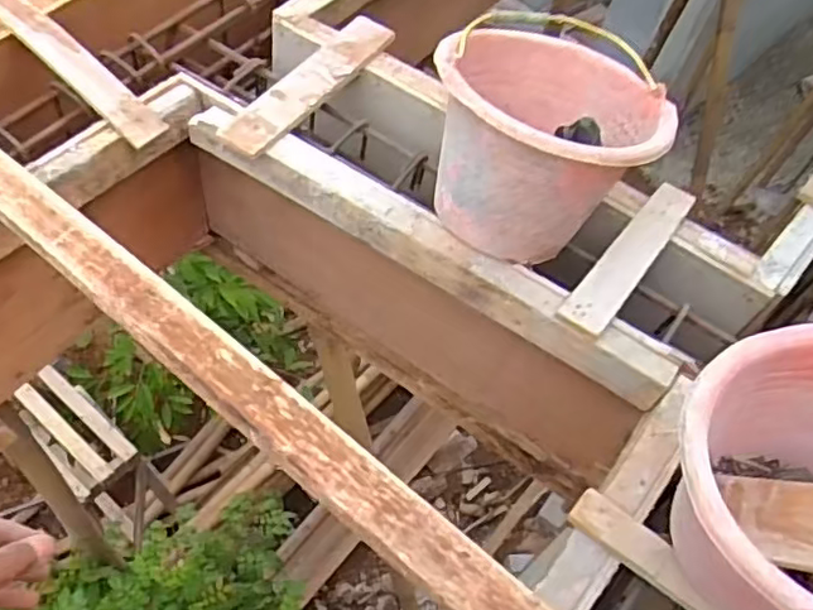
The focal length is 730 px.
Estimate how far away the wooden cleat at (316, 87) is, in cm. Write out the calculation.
Edge pixels: (234, 149), (381, 24)
Physical span ≈ 28.1 cm
Span in the image = sqrt((381 - 234)^2 + (149 - 24)^2) = 193 px
Depth = focal length * physical span / span in the image = 730 * 28.1 / 193 = 106.3 cm
